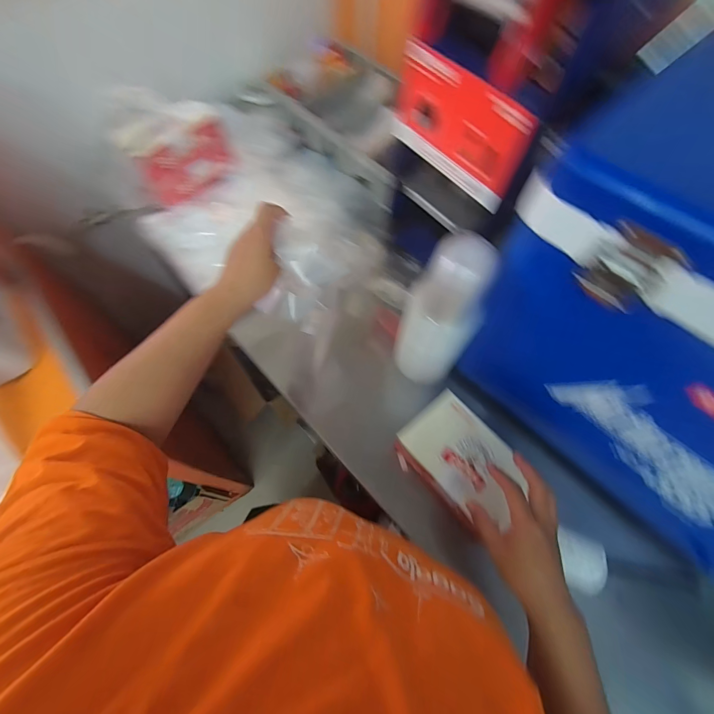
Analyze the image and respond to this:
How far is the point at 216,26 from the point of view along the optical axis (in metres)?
0.773

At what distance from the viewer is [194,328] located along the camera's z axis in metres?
0.373

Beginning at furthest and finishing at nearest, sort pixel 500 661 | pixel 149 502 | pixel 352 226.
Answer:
pixel 352 226, pixel 149 502, pixel 500 661

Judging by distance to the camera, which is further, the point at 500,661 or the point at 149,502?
the point at 149,502

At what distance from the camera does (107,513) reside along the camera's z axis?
0.756 feet

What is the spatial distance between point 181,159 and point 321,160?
11.96 inches

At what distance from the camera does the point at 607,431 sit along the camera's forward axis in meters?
0.401

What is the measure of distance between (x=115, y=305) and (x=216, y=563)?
1.181 m

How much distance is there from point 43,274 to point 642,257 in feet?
4.129

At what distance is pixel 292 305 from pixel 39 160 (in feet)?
3.135

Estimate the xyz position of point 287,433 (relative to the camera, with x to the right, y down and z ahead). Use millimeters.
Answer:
(-260, 289, 1302)

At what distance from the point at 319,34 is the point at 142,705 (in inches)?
48.88

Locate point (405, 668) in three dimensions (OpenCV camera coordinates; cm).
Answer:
(3.0, 19.1, 21.2)

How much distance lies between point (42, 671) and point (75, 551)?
6.3cm

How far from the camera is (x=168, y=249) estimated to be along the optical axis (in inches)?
27.24

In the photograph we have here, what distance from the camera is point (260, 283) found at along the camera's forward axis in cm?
40.3

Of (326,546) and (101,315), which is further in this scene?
(101,315)

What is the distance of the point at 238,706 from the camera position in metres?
0.169

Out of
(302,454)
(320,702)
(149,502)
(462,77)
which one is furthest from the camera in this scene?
(302,454)

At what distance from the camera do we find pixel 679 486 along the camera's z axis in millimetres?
377

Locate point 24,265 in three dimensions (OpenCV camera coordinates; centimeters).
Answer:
(-82.3, -22.5, 85.4)

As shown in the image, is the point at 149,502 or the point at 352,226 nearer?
the point at 149,502

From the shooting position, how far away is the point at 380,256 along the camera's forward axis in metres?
0.671
